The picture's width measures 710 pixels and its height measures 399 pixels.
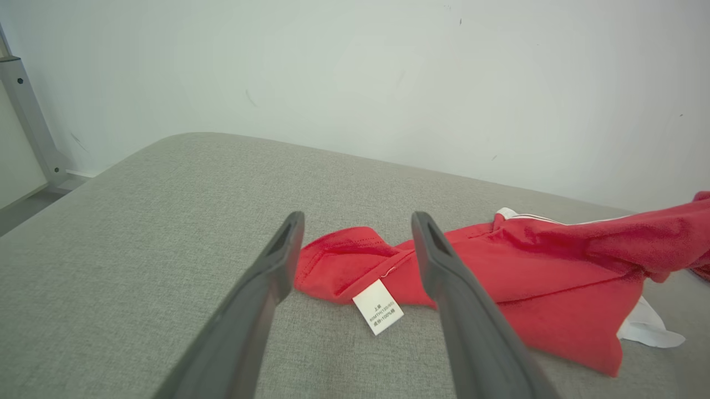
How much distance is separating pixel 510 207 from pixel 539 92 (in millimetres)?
322

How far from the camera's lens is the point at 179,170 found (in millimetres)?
322

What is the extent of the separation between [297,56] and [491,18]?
368 millimetres

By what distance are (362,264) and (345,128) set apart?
1.416 ft

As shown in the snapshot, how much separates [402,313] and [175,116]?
2.086 ft

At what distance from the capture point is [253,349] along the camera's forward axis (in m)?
0.06

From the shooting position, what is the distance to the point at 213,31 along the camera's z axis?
1.667 feet

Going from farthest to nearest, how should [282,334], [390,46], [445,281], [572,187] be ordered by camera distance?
[572,187] → [390,46] → [282,334] → [445,281]

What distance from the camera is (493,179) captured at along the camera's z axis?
2.119ft

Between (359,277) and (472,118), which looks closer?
(359,277)

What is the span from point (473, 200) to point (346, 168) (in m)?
0.18

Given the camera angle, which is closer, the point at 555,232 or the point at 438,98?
the point at 555,232

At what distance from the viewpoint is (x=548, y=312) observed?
210mm

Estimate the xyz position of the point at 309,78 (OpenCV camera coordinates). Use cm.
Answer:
(-9.0, -22.5, 54.6)

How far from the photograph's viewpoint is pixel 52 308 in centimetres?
16.9

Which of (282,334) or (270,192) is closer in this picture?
(282,334)

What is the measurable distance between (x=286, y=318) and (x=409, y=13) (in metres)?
0.53

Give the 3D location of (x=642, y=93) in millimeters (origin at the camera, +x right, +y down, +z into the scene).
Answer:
(608, -204, 540)

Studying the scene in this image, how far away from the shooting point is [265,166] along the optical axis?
13.96 inches

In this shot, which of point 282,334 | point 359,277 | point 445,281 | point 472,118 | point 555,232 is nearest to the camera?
point 445,281

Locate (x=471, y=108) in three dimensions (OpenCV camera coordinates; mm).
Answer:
(245, -172, 566)

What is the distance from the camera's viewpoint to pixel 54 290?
0.585 feet

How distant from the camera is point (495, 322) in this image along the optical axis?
60 millimetres
